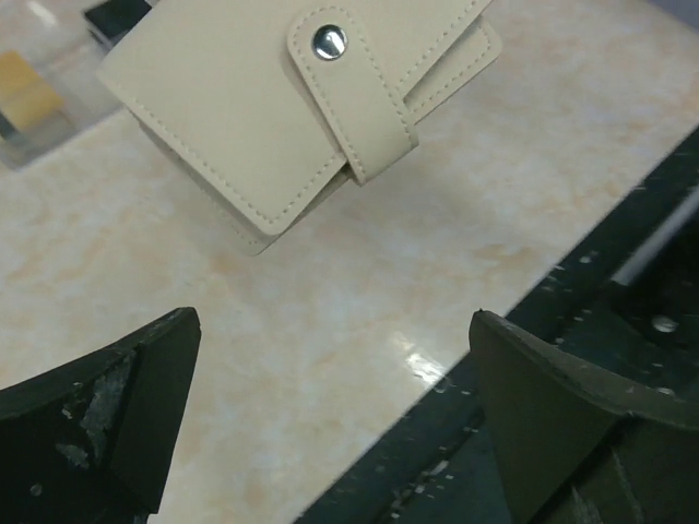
[request] Find the distance between point (x=475, y=120) and the camera. Report lengths in inches.
[reply] 17.7 in.
[request] Work out how far point (x=460, y=203) is from point (x=144, y=412). Report lengths in inches.
[reply] 13.6 in.
[request] From where this photo was taken, how far away is point (x=460, y=203)? Report lengths in inches.
[reply] 16.1 in.
[request] How much farther from the viewer is point (x=538, y=238) than point (x=52, y=300)? Report lengths in inches.
[reply] 2.2 in.
[request] Tell me the distance between the camera and point (x=230, y=429). Report lengths in inches.
[reply] 12.5 in.
[request] what depth is point (x=601, y=289) at
Report lengths in inches.
[reply] 15.3 in.
